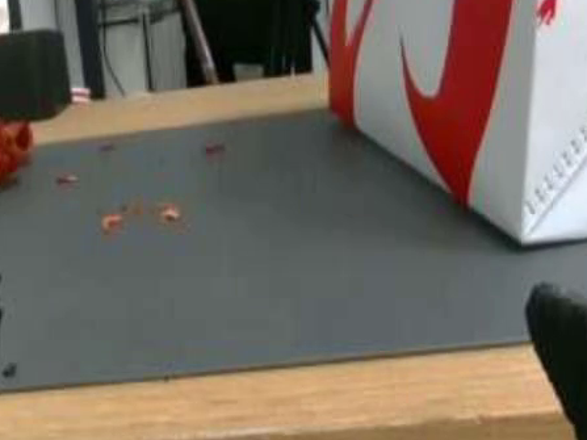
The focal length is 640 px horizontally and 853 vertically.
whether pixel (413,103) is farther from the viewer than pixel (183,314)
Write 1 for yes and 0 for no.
1
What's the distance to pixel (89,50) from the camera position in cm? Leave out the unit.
143
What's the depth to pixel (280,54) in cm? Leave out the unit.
224
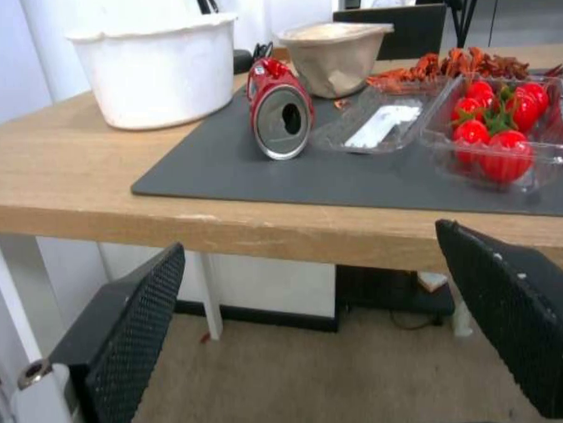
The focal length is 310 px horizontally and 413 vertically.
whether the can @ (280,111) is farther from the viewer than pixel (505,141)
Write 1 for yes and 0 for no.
1
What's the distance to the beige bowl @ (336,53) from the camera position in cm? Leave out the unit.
40
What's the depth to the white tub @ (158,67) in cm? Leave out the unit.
36
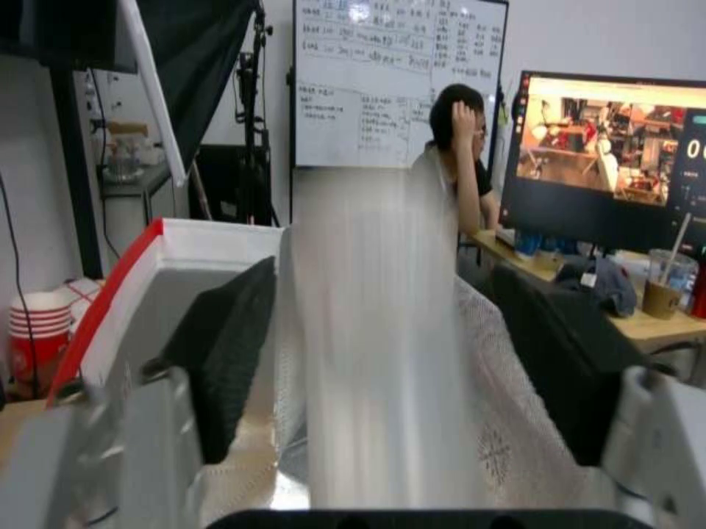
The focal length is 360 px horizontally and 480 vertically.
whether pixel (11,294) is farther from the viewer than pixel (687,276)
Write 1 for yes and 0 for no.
0
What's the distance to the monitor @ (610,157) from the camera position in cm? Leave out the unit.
106
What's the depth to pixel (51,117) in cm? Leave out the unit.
100
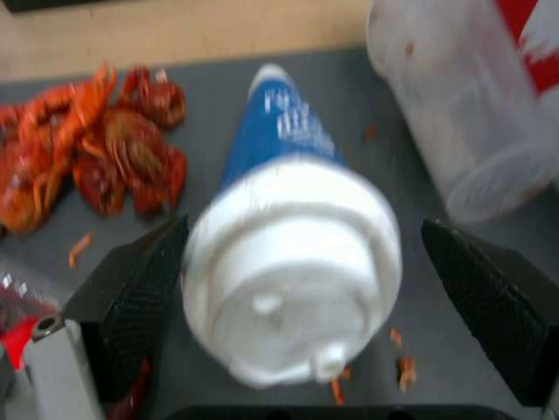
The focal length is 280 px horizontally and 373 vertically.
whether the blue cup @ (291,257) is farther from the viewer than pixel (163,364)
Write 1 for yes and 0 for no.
0
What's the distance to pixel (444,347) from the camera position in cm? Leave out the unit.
17
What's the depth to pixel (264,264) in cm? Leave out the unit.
10
